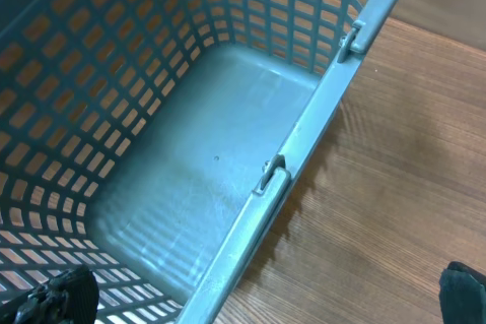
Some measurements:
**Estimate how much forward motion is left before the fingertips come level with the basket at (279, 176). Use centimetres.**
10 cm.

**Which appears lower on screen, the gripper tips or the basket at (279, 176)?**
The gripper tips.

